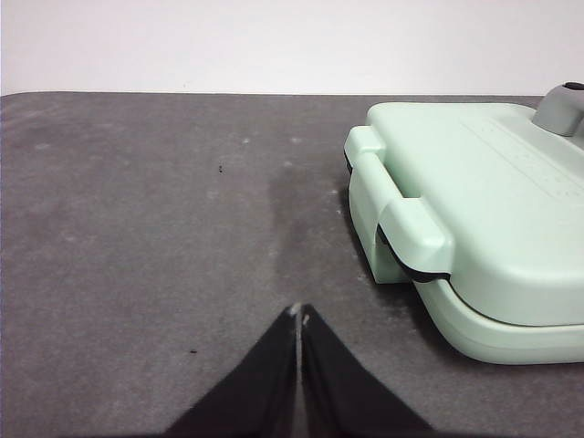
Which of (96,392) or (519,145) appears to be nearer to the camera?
(96,392)

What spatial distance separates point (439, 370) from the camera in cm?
24.6

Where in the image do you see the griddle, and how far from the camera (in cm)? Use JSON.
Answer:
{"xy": [475, 220], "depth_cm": 22.5}

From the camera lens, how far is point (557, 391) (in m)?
0.235

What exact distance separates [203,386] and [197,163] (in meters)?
0.286

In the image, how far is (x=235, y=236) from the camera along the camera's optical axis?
35.1 centimetres

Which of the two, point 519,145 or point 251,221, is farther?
point 251,221

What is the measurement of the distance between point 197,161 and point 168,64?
0.899 feet

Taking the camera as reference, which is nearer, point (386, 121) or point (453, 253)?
point (453, 253)

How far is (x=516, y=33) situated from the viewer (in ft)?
2.260

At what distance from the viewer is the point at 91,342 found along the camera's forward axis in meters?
0.255

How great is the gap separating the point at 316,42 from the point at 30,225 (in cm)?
49.3

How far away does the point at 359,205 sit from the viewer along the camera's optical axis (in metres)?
0.321

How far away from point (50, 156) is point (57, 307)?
259 millimetres

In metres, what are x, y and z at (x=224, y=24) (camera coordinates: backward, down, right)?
(-0.633, -0.297, -0.114)

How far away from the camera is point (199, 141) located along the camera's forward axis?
1.697 ft

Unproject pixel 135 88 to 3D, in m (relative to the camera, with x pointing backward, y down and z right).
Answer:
(-0.669, -0.211, -0.262)

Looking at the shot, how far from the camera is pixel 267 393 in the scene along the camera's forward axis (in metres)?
0.077
